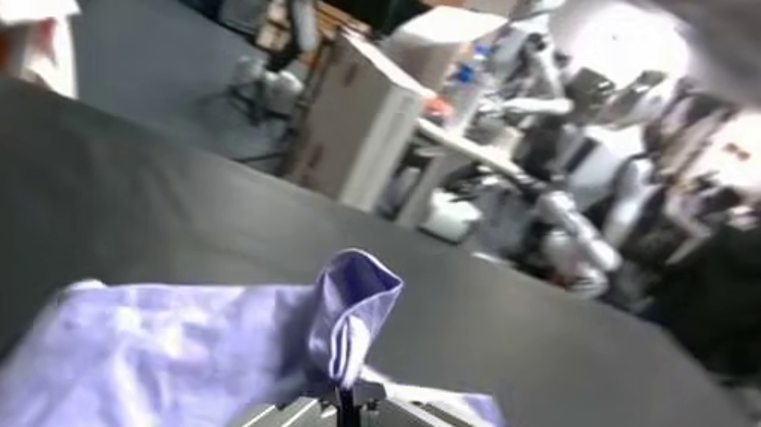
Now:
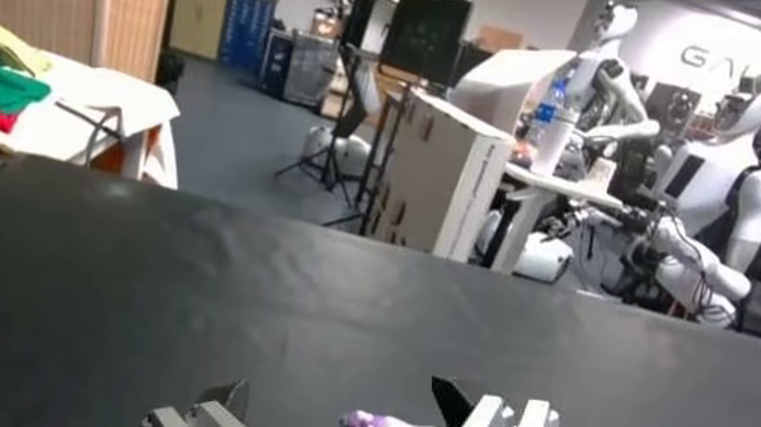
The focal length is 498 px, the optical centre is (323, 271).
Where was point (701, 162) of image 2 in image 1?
[596, 144]
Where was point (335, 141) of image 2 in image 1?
[266, 74]
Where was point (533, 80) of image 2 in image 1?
[464, 41]
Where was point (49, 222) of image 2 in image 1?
out of view
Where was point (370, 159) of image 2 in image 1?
[299, 98]
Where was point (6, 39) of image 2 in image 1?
out of view
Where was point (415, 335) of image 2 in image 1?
[275, 264]
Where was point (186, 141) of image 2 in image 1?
[102, 49]
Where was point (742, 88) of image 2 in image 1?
[641, 80]
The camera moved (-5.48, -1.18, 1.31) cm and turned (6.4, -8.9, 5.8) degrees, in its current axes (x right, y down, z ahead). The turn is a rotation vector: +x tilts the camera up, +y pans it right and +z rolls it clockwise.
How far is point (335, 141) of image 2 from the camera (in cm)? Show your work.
Same point in image 1: (266, 74)
Lens distortion: small
With the camera's turn undone = (266, 74) rotated by (-6.4, 8.9, -5.8) degrees = (328, 140)
Shift in x = 328 − 335 = -7 px, too small to triangulate
Depth by eye ≈ 362.7 cm
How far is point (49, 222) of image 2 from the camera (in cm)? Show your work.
Same point in image 1: out of view, so can't triangulate
Depth by eye ≈ 45.2 cm
